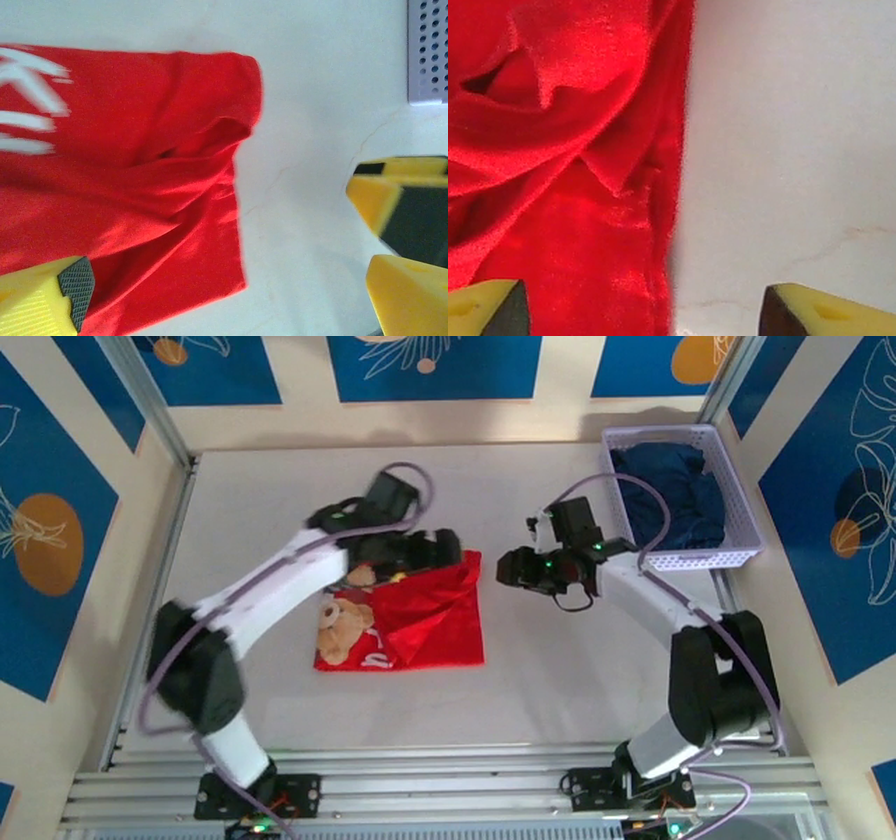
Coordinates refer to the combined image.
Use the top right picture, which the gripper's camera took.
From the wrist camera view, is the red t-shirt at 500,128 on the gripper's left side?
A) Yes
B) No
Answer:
A
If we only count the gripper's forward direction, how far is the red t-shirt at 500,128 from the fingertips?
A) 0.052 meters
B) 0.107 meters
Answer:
B
